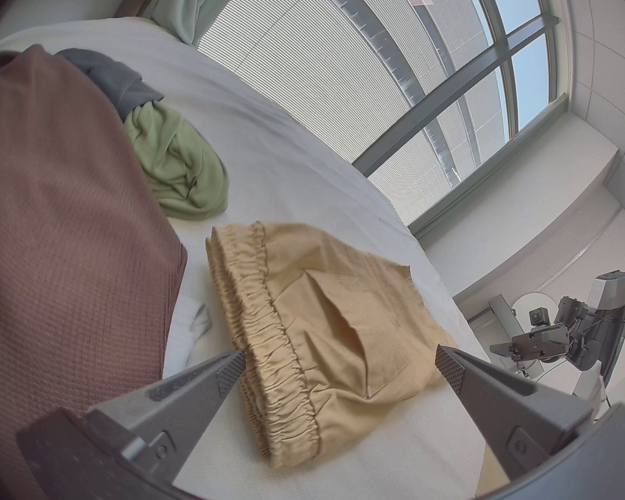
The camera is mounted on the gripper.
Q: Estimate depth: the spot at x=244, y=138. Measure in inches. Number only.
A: 13.1
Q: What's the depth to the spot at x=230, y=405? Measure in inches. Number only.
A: 3.9
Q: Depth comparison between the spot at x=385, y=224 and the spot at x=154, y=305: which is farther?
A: spot at x=385, y=224
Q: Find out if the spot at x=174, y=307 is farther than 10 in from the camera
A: No.
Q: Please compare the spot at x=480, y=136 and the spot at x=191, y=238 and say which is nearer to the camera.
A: spot at x=191, y=238
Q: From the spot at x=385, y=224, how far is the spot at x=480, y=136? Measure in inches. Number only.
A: 66.9
